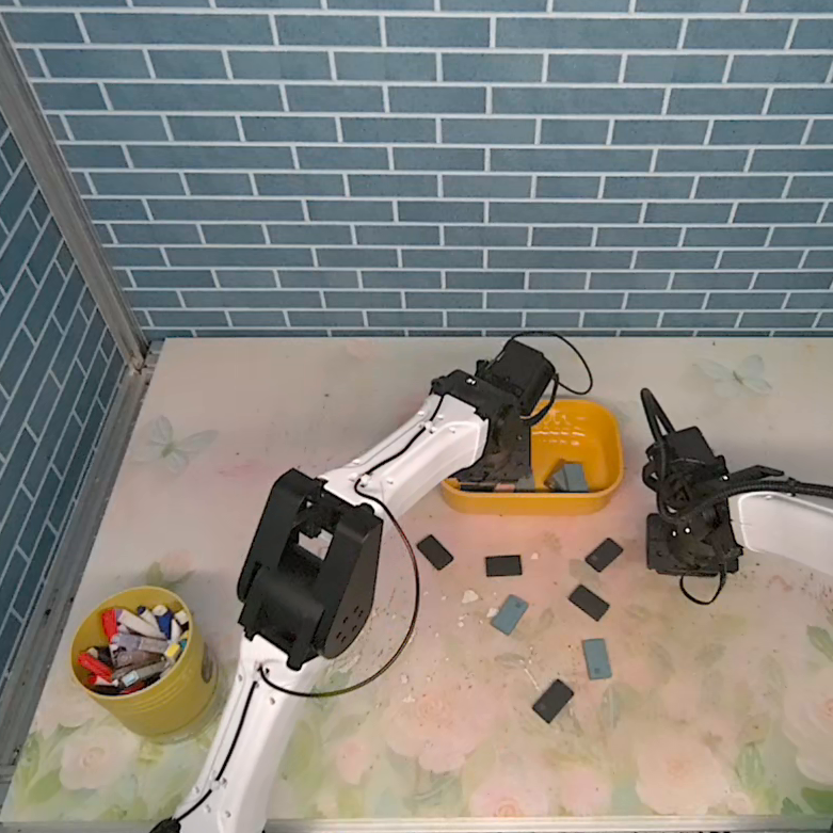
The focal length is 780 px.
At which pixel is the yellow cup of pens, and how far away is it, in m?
(138, 654), 0.807 m
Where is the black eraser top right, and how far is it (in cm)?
(608, 551), 100.0 cm
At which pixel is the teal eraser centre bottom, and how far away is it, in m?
(598, 667), 0.901 m
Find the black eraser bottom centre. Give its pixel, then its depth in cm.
(547, 706), 87.4 cm
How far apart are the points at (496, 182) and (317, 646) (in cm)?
67.3
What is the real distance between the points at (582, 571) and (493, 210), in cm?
49.6
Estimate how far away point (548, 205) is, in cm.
107.2
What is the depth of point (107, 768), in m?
0.837
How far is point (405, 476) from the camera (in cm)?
64.3
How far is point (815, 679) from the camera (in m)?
0.906
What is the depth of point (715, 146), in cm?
100.4
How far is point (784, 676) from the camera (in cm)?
90.4
